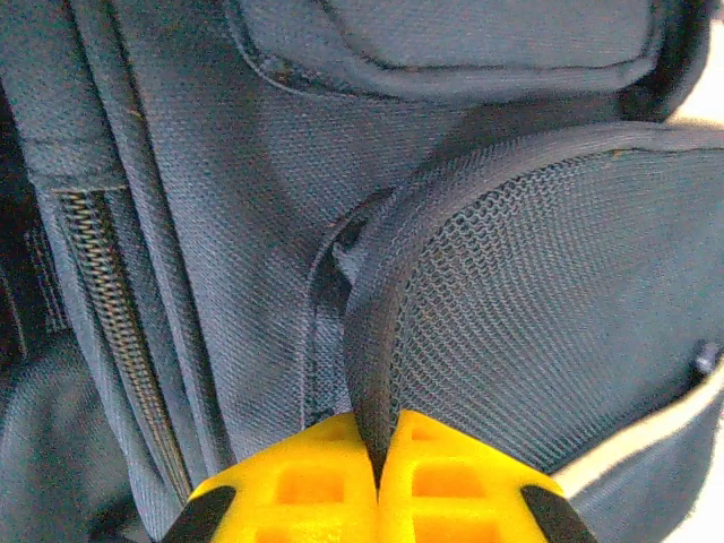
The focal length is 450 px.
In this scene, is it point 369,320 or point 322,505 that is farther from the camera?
point 369,320

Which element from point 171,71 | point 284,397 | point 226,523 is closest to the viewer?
point 226,523

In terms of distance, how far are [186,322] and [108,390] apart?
2.7 centimetres

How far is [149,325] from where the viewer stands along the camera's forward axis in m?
0.10

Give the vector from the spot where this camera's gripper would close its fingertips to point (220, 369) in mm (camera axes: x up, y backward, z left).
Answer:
(14, -5, 34)

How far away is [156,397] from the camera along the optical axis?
10.2 cm

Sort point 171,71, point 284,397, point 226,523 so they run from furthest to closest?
point 284,397
point 171,71
point 226,523

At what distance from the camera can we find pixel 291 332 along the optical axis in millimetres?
100

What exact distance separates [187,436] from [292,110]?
81 mm

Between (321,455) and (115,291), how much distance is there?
5.4 centimetres

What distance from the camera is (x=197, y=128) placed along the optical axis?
8.0cm

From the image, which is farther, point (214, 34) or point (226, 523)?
point (214, 34)

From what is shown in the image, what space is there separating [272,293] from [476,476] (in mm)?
54

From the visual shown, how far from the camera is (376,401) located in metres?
0.08

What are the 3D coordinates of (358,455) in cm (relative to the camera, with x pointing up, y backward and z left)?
(-2.9, -7.1, 0.2)

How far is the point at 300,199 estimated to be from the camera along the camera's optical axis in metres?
0.09

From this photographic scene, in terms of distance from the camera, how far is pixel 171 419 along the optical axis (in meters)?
0.11

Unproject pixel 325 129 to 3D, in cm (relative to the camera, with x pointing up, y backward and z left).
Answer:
(3.0, -9.2, 0.9)

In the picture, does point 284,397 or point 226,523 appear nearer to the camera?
point 226,523

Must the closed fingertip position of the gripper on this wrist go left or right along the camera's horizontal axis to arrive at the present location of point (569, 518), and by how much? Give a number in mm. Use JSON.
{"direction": "right", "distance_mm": 24}

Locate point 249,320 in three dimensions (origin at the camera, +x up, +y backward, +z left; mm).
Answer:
(-10, -96, 26)

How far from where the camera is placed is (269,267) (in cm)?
9.4

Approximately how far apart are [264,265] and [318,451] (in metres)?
0.04

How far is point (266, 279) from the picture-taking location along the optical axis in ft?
0.31

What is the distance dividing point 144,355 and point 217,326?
20 millimetres

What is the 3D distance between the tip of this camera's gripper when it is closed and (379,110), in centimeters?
7.1
